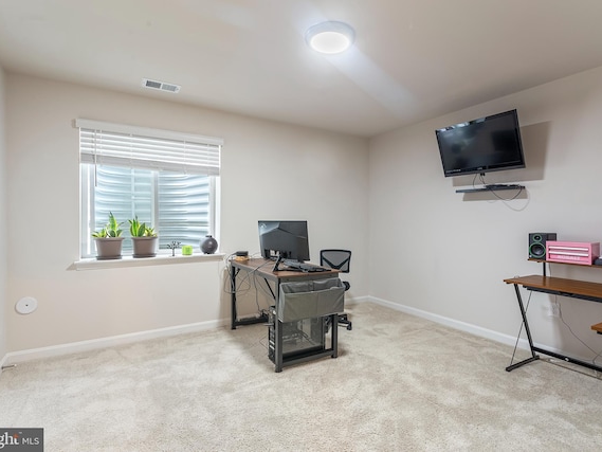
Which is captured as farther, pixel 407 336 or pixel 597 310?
pixel 407 336

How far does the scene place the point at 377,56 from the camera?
2539 millimetres

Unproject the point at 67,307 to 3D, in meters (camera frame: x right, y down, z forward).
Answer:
(-2.16, 0.76, 3.12)

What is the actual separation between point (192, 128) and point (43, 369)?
2.60 metres

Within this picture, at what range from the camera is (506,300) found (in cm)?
334

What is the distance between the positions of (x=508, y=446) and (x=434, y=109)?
10.5ft

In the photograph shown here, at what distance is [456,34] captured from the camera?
223 centimetres

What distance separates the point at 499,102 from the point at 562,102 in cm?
57

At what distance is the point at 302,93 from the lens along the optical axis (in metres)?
3.29

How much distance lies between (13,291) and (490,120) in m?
4.56

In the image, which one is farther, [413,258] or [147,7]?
[413,258]

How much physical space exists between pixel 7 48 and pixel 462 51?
340cm

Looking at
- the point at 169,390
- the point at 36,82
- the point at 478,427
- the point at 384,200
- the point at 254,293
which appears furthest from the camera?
the point at 384,200

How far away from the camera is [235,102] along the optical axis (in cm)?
355

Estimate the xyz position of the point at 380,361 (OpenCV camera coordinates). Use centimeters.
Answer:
(70, 119, 289)

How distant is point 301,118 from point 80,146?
2.35 meters

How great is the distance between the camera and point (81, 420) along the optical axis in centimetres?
207

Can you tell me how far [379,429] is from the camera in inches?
77.1

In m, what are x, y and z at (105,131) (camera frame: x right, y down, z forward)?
(-1.91, -0.92, 3.28)

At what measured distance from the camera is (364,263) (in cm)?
500

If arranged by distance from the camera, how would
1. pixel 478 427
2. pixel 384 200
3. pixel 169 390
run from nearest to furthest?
pixel 478 427 < pixel 169 390 < pixel 384 200

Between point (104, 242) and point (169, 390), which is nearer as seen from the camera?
point (169, 390)

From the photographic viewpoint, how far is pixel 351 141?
192 inches
